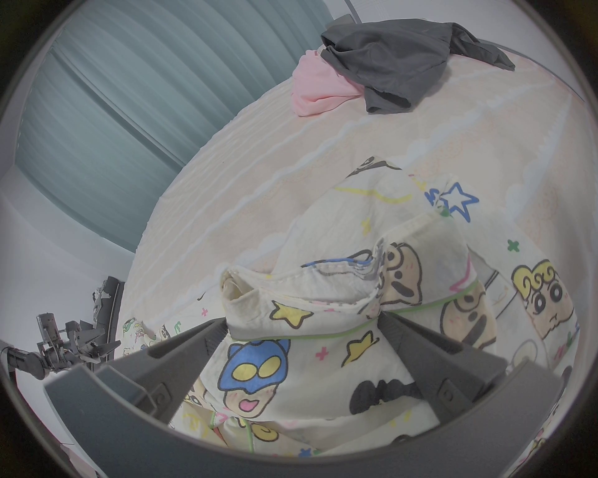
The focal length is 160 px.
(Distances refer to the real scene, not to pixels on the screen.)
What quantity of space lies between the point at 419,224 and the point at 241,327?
0.111m

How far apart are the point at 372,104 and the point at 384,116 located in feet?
0.065

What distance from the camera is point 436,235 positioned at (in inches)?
2.74

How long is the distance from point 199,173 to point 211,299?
0.452m

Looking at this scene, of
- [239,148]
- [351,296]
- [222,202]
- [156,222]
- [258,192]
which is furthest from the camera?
[156,222]

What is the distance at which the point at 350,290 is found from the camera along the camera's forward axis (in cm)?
7.3

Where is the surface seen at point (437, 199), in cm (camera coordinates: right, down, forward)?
(8.3, -2.4, 7.7)

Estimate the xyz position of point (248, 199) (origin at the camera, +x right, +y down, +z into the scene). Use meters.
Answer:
(-0.058, -0.046, 0.179)

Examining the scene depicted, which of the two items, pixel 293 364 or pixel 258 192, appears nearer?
pixel 293 364

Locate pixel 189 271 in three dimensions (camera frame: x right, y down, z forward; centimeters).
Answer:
(-14.2, 4.2, 18.4)

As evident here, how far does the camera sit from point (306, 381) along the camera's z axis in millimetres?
71

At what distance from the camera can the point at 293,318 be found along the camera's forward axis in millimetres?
77

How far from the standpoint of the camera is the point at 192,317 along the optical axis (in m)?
0.129

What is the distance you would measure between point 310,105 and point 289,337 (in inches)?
10.98

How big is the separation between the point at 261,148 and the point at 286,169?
11.2 centimetres

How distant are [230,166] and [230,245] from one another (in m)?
0.196

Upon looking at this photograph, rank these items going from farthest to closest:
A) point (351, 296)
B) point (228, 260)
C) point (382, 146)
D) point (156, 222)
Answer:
1. point (156, 222)
2. point (228, 260)
3. point (382, 146)
4. point (351, 296)

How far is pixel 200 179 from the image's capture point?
1.262ft

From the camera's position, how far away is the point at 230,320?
81mm

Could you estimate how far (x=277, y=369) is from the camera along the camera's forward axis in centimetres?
7.6

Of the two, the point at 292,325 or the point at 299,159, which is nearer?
the point at 292,325

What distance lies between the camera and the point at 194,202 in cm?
30.6
